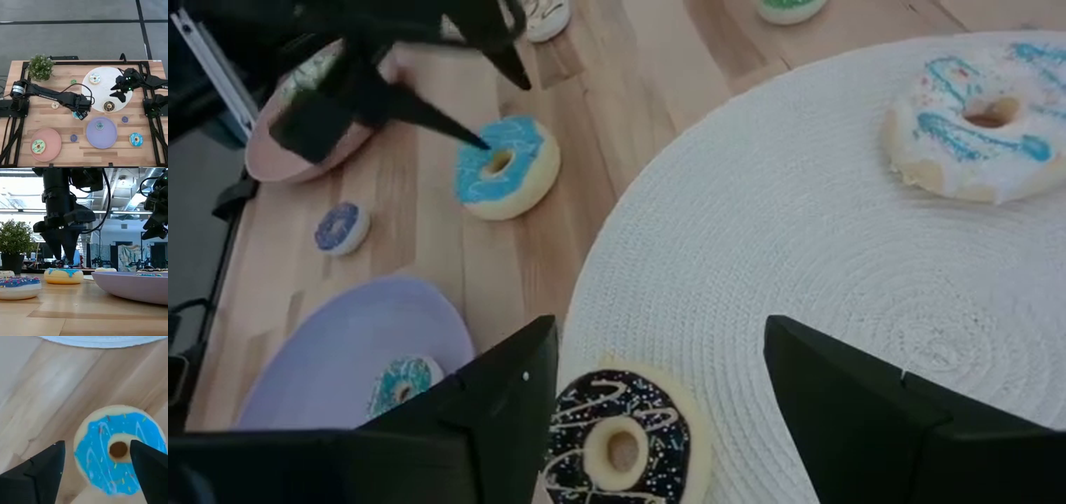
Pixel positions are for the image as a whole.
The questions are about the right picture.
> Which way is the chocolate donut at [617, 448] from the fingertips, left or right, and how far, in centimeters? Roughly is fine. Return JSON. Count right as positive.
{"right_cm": -1}
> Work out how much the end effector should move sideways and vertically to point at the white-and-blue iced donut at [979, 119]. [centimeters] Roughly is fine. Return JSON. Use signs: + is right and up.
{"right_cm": 16, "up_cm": 4}
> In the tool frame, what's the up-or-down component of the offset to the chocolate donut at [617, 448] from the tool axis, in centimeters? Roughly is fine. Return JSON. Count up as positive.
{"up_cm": -10}
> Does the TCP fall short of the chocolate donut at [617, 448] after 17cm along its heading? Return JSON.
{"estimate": false}
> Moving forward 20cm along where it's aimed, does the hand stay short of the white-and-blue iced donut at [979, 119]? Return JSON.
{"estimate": false}
